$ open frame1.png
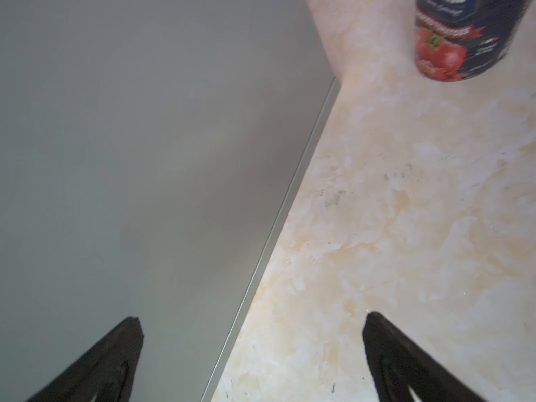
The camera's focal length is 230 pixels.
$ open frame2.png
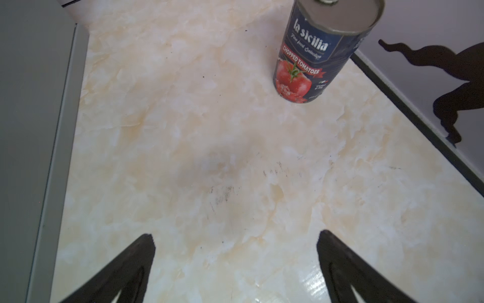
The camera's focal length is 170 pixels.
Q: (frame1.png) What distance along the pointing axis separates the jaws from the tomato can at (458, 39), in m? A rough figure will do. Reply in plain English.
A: Looks like 0.15 metres.
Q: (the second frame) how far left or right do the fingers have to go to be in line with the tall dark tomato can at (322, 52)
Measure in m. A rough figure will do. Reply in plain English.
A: Best guess: 0.08 metres right.
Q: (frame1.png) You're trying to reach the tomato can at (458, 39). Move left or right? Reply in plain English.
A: Right, as far as I can tell.
